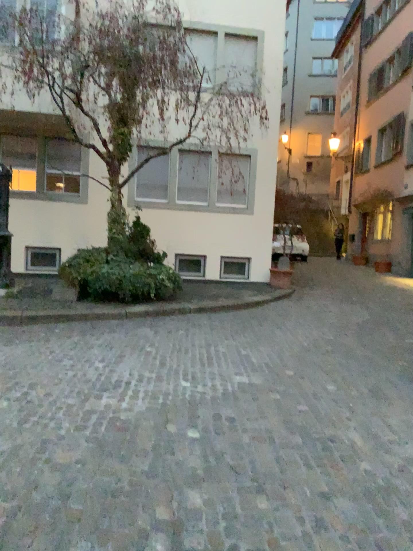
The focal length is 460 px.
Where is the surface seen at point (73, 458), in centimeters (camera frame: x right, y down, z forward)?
(-73, 104, 252)

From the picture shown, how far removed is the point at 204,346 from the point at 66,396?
6.03ft

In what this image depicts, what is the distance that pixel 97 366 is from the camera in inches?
162

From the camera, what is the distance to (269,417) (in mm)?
3285

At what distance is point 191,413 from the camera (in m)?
3.27

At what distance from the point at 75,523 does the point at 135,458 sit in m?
0.61

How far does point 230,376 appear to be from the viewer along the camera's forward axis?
160 inches

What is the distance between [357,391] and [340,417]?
671mm

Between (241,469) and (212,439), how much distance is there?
0.38 metres

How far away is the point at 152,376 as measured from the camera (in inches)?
156

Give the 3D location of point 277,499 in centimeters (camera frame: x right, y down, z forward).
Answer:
(36, 114, 226)

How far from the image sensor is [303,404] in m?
3.58

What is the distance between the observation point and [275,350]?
4.86 m

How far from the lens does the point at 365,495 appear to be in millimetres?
2361

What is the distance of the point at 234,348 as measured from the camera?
488cm

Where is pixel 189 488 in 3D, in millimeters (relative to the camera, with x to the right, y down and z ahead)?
(-83, 1107, 2305)
